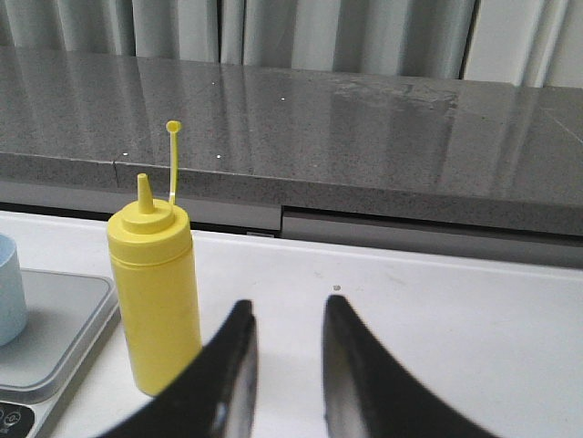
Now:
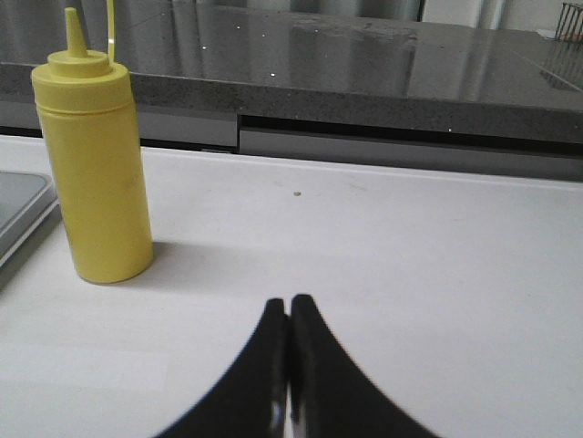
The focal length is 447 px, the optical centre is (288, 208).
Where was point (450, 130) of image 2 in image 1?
[490, 224]
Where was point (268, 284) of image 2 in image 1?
[310, 399]
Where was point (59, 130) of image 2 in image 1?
[128, 279]
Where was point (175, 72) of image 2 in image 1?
[225, 167]
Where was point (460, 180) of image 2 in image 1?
[500, 271]
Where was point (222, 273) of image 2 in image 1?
[266, 385]
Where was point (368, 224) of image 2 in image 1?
[406, 327]
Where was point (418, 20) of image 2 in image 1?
[460, 77]
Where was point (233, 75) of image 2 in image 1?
[278, 167]
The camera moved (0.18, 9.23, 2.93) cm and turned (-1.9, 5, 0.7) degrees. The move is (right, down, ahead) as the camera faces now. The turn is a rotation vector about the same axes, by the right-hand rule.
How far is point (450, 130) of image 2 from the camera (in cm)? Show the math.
Same point in image 1: (490, 224)
Lens distortion: small
Without the rotation = (490, 224) rotated by (1.9, -5, -0.7) degrees = (445, 207)
Disparity in y = 207 - 130 = 77 px
Pixels from centre = 207 - 208 = -1 px
Depth = (focal length · move down - pixels from centre · move ahead) / disparity = (447 · 9.23 - (-1) · 2.93) / 77 = (4125.81 - (-2.93)) / 77 = 4128.74 / 77 = 53.6 cm
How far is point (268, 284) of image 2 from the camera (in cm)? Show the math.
Same point in image 1: (310, 399)
Lens distortion: small
Without the rotation = (310, 399) rotated by (1.9, -5, -0.7) degrees = (273, 382)
Disparity in y = 382 - 284 = 98 px
Pixels from centre = 382 - 208 = 174 px
Depth = (focal length · move down - pixels from centre · move ahead) / disparity = (447 · 9.23 - 174 · 2.93) / 98 = (4125.81 - 509.82) / 98 = 3615.99 / 98 = 36.9 cm
